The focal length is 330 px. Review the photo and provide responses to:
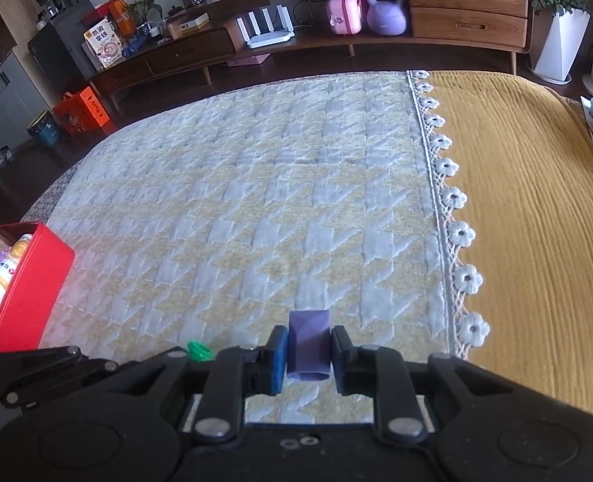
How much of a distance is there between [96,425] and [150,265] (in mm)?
242

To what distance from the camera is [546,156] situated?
22.9 centimetres

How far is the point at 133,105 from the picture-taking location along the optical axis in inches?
73.79

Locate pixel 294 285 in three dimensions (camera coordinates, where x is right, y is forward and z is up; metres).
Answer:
(-0.001, 0.223, -0.030)

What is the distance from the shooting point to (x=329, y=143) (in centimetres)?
30.0

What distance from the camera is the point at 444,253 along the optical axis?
0.674 ft

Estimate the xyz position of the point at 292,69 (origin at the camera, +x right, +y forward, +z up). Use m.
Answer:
(-0.029, 1.492, 0.864)

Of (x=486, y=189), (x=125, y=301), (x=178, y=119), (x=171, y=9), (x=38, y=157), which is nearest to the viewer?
(x=486, y=189)

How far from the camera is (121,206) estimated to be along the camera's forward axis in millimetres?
344

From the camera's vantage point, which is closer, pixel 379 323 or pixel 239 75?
pixel 379 323

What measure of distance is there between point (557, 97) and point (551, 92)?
14 millimetres

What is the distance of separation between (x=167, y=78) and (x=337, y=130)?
2124 mm

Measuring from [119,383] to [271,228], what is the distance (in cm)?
19.6

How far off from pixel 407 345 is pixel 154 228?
0.250m

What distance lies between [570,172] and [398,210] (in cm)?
17.5

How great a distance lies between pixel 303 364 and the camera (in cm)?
13.3

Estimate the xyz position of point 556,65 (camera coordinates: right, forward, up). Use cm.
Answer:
(111.1, 93.2, 78.8)

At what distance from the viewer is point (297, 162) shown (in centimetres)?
29.7

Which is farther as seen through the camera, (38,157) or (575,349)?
(38,157)

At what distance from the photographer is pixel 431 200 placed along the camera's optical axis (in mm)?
234

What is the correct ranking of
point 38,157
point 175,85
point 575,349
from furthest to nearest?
point 38,157 → point 175,85 → point 575,349

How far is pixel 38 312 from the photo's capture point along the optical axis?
0.874 ft

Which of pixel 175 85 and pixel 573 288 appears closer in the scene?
pixel 573 288
